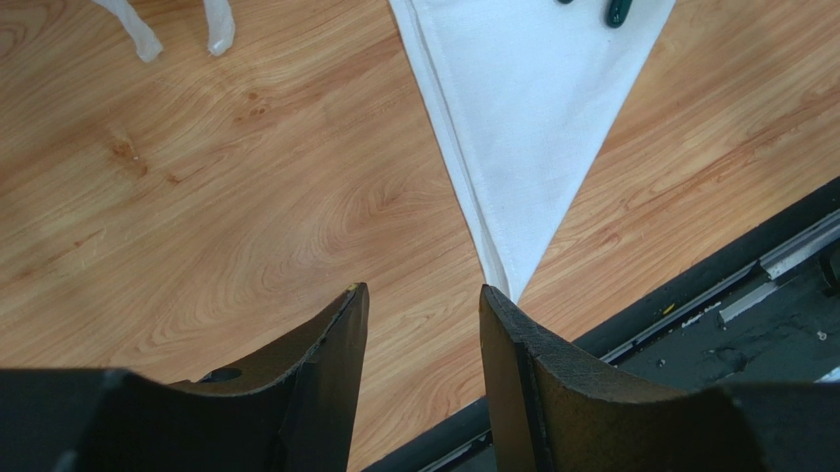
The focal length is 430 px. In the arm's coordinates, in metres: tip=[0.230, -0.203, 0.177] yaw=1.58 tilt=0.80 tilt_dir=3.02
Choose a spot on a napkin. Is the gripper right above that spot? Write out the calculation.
Napkin: at (526, 69)
Where the gripper would land: (395, 247)
Gap right in the picture ~ 0.096 m
Gap up in the picture ~ 0.132 m
Picture right, in the arm's axes = (cos(yaw), sin(yaw)) = (cos(1.58), sin(1.58)) = (-0.009, 1.000)
Picture up, in the arm's axes = (-sin(yaw), cos(yaw)) = (-1.000, -0.009)
Move = gap right * picture right + gap up * picture up = 0.096 * (-0.009, 1.000) + 0.132 * (-1.000, -0.009) = (-0.133, 0.095) m
New position = tip + move = (0.230, -0.203) + (-0.133, 0.095) = (0.097, -0.108) m
Distance to move = sqrt((-0.133)**2 + 0.095**2) = 0.163 m
Lined up (within 0.02 m)? 0.163 >= 0.02, so no
